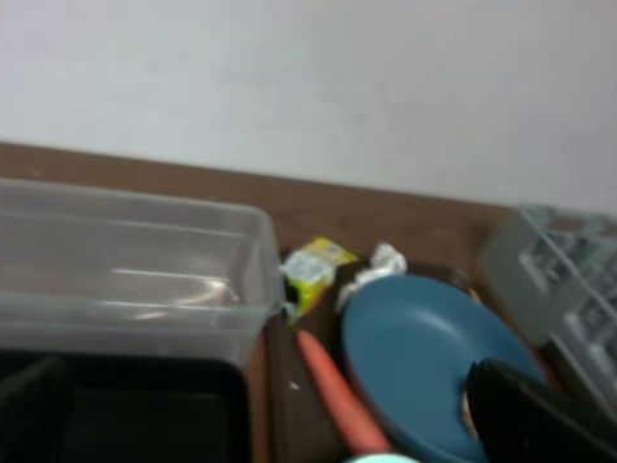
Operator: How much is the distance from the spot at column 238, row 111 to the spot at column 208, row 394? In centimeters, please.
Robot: That's roughly 38.2cm.
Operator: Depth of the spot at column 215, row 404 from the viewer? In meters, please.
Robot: 0.346m or so.
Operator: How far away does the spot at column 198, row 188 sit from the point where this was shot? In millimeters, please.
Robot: Maybe 578mm.
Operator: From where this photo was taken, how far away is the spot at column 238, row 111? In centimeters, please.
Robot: The camera is 57.7cm from the spot at column 238, row 111.
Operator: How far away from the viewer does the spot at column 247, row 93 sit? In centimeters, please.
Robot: Its depth is about 56.3cm.
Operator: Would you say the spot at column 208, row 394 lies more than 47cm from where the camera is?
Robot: no
